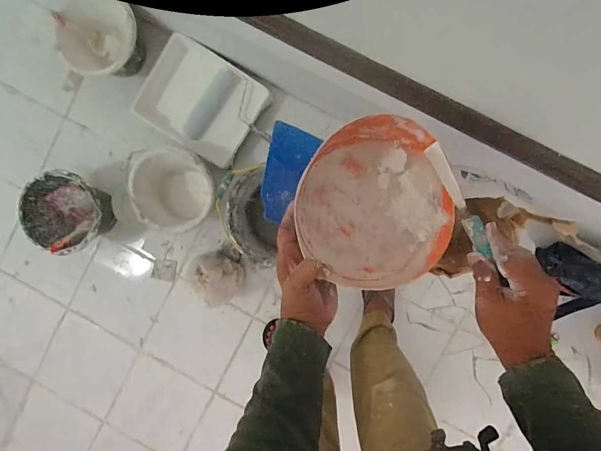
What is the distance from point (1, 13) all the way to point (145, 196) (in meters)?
0.718

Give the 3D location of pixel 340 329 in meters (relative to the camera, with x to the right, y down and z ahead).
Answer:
(0.135, 0.346, 1.105)

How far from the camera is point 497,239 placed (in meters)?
0.354

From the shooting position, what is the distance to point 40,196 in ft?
3.146

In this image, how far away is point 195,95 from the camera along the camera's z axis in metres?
1.015

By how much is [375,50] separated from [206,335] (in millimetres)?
1002

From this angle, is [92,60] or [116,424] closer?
[92,60]

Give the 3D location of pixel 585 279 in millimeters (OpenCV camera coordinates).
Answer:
(745, 141, 864)

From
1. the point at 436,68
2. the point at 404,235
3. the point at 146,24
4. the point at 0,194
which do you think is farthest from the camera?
the point at 0,194

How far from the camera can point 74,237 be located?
1.019m

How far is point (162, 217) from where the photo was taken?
1024 millimetres

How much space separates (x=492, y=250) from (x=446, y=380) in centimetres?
91.4

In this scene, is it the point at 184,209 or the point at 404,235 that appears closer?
the point at 404,235

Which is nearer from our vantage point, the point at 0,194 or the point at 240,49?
the point at 240,49

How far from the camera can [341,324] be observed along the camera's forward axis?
1107 mm

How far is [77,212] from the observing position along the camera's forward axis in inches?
41.45

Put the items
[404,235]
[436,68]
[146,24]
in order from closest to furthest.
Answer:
[404,235] < [436,68] < [146,24]

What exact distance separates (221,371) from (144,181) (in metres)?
0.687

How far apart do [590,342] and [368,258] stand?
105.2 cm

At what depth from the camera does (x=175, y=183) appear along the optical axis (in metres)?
1.013

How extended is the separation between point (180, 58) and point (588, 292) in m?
1.319

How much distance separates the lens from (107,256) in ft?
3.597

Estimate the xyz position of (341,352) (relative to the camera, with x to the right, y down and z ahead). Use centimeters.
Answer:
(13.7, 42.4, 110.0)
